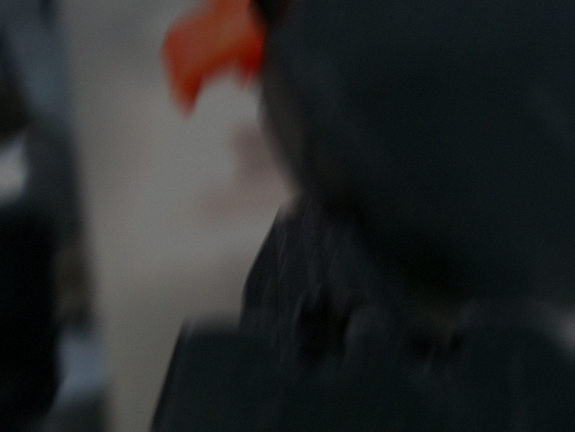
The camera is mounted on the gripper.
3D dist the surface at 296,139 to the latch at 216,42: 5 cm.
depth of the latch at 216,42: 12 cm.
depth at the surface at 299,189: 13 cm.
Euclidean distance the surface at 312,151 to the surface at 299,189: 3 cm.
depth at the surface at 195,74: 12 cm.
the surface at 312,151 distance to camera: 10 cm.
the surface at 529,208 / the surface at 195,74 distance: 11 cm.
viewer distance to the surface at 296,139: 11 cm.
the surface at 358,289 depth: 6 cm.
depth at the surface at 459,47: 11 cm.
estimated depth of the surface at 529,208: 9 cm.
